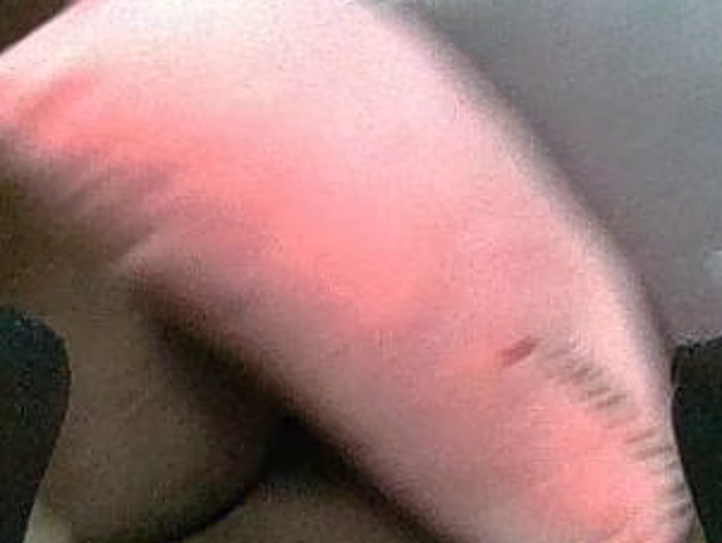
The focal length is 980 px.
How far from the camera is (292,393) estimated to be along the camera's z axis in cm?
42.5

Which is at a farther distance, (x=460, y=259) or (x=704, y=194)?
(x=704, y=194)

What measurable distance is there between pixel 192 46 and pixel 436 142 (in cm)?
11.6

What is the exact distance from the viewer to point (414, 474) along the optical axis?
42.8 cm

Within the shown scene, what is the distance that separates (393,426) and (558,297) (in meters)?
0.097

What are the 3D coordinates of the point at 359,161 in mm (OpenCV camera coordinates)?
(0, -44, 393)

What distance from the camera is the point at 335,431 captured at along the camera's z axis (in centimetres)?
43.4

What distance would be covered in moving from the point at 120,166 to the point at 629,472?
265 mm

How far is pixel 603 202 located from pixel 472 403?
179 millimetres

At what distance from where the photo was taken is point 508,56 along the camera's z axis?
1.827 ft

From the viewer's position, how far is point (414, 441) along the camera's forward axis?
1.364 ft

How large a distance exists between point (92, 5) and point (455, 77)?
18.9 cm

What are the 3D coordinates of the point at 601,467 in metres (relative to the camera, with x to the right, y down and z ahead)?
(0.107, 0.088, 0.438)

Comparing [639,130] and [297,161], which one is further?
[639,130]

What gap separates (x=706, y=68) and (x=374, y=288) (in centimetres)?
24.5

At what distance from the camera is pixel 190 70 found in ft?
1.198

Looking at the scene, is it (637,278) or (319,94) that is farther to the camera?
(637,278)

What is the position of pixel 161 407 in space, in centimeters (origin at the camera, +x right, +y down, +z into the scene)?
(-10.3, 7.1, 50.0)

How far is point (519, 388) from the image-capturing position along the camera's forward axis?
41.9cm

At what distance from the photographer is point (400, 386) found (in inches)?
15.88

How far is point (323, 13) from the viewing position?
0.434 metres
